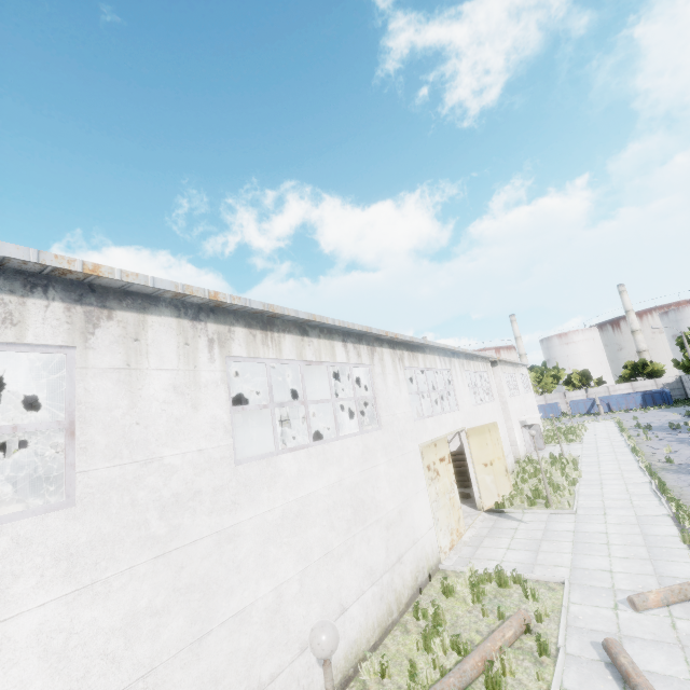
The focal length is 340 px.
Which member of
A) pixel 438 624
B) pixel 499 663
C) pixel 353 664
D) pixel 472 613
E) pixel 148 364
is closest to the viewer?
pixel 148 364

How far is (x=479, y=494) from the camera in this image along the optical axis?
54.4 feet

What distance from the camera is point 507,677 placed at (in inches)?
268

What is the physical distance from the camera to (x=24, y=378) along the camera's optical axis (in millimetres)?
10477

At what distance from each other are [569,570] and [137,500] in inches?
470

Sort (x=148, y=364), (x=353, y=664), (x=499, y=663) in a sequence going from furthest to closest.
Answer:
(x=353, y=664) → (x=499, y=663) → (x=148, y=364)

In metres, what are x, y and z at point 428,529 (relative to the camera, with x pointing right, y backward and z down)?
(2.84, -11.71, 6.28)

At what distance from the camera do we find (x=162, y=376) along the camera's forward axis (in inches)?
223

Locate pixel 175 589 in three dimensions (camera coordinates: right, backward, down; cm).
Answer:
(-249, -505, 358)

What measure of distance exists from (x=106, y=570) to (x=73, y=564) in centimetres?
41

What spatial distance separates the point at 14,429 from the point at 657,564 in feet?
49.5

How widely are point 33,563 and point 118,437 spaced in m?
1.57

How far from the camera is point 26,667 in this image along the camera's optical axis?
3713 millimetres

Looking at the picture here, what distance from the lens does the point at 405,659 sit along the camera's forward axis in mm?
7750

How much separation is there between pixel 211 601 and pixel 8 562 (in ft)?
9.26

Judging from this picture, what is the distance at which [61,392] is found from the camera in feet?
49.0

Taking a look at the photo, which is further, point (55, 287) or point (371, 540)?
point (371, 540)

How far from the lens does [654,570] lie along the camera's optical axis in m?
9.60

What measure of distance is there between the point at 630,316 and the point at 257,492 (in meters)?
98.8

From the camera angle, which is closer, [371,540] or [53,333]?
[53,333]

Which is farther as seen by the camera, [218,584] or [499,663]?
[499,663]

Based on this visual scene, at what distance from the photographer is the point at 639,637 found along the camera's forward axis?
7293 mm

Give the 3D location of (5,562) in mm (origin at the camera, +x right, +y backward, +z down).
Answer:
(-3712, -3777, 2379)
